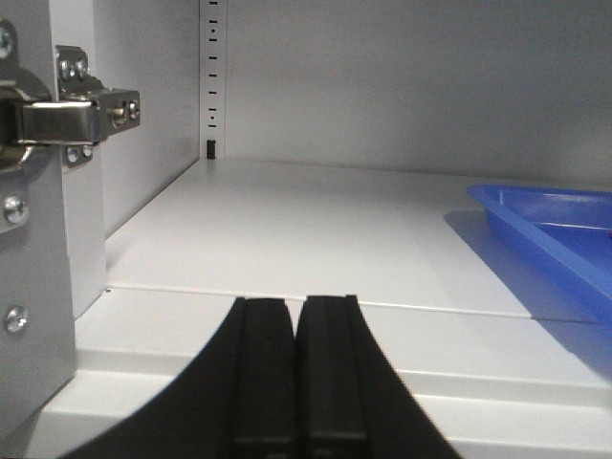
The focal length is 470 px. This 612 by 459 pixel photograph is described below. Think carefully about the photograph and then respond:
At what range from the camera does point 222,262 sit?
0.944ft

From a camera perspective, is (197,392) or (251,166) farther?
(251,166)

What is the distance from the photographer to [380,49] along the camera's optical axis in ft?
1.803

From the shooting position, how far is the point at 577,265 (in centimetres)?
23.7

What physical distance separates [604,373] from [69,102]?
0.237 m

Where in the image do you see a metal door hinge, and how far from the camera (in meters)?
(67, 109), 0.148 meters

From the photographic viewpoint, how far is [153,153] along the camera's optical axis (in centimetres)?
39.7

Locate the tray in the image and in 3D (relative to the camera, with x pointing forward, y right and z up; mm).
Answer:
(555, 215), at (390, 214, -6)

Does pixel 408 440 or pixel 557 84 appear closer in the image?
pixel 408 440

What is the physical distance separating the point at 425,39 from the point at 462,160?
152 mm

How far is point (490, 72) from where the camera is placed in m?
0.556

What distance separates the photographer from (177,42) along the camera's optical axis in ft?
1.482

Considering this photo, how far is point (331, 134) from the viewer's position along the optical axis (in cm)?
57.8

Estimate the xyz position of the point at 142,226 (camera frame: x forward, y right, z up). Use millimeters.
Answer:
(336, -108, -13)

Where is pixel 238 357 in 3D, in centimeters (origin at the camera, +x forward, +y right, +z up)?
(8.9, -1.1, -2.8)

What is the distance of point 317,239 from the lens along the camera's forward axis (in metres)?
0.338

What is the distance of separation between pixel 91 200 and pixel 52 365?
0.257 feet

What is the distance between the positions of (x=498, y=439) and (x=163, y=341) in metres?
0.136
